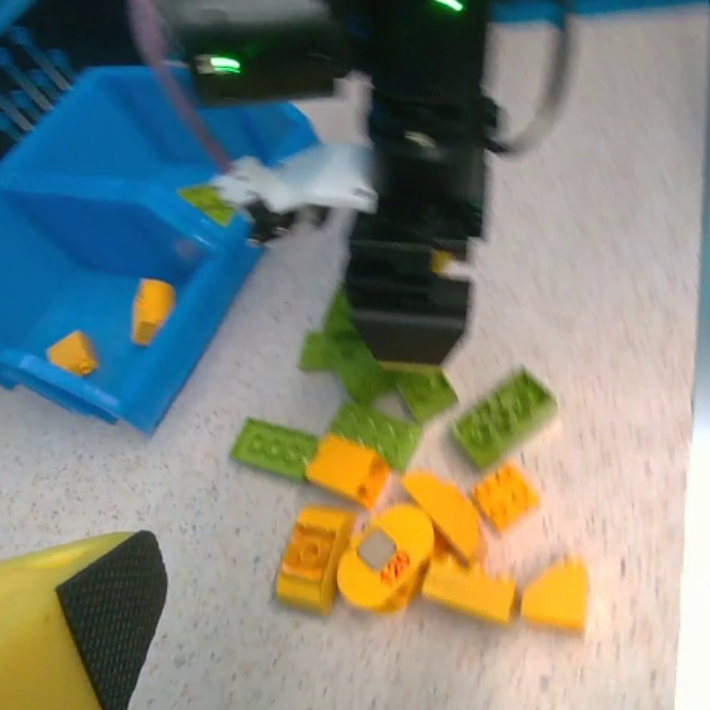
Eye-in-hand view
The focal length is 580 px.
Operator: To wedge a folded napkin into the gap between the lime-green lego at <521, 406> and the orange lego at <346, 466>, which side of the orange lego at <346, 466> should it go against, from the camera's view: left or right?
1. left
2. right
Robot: 2
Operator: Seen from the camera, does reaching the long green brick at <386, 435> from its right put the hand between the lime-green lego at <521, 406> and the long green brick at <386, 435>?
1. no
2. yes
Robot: 2
